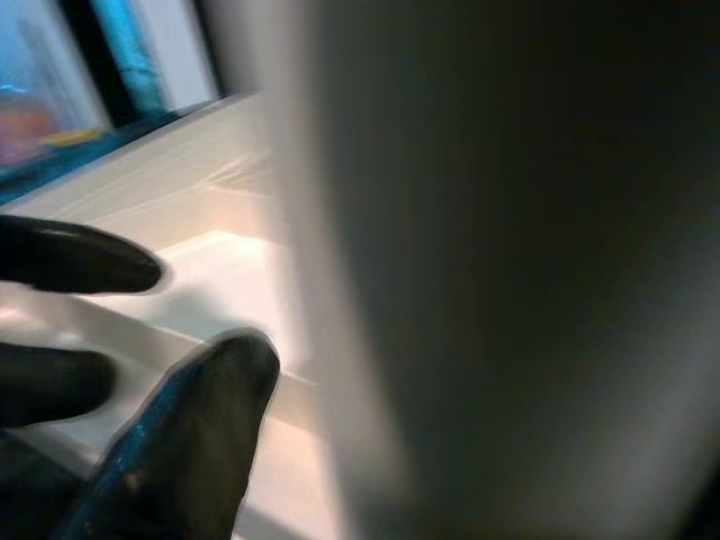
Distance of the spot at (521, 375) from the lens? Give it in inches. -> 4 inches.
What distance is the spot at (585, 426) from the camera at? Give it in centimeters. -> 9 centimeters.
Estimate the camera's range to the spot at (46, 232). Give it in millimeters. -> 147 millimeters.
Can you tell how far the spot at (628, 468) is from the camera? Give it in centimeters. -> 10 centimeters.
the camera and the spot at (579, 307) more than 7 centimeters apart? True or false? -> True.
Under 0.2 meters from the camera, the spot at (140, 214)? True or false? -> False.
